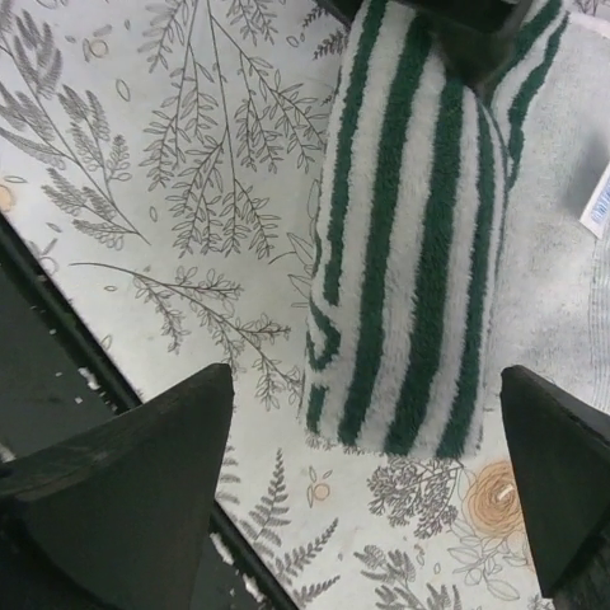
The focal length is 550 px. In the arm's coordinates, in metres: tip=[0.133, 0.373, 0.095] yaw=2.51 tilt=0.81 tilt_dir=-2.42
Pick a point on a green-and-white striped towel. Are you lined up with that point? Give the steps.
Green-and-white striped towel: pixel (425, 146)
Where the gripper would land if it went straight down: (346, 356)
Offset right in the picture ≈ 0.024 m
Offset up in the picture ≈ 0.066 m
Picture right, in the arm's axes = (cos(yaw), sin(yaw)) = (cos(2.51), sin(2.51)) = (-0.807, 0.590)
Picture up, in the arm's axes = (-sin(yaw), cos(yaw)) = (-0.590, -0.807)
Move = offset right × picture right + offset up × picture up = 0.024 × (-0.807, 0.590) + 0.066 × (-0.590, -0.807) = (-0.058, -0.039) m
Goal = tip + move = (0.133, 0.373) + (-0.058, -0.039) = (0.075, 0.334) m
Length of the move = √((-0.058)² + (-0.039)²) = 0.070 m
Lined up (within 0.02 m)? 0.070 ≥ 0.02, so no
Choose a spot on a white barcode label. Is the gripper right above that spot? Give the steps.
White barcode label: pixel (597, 210)
Where the gripper would land if it went straight down: (346, 356)
Offset right in the picture ≈ 0.119 m
Offset up in the picture ≈ 0.052 m
Picture right, in the arm's axes = (cos(yaw), sin(yaw)) = (cos(2.51), sin(2.51)) = (-0.807, 0.590)
Picture up, in the arm's axes = (-sin(yaw), cos(yaw)) = (-0.590, -0.807)
Move = offset right × picture right + offset up × picture up = 0.119 × (-0.807, 0.590) + 0.052 × (-0.590, -0.807) = (-0.127, 0.028) m
Goal = tip + move = (0.133, 0.373) + (-0.127, 0.028) = (0.006, 0.401) m
Length of the move = √((-0.127)² + 0.028²) = 0.130 m
Lined up (within 0.02 m)? 0.130 ≥ 0.02, so no
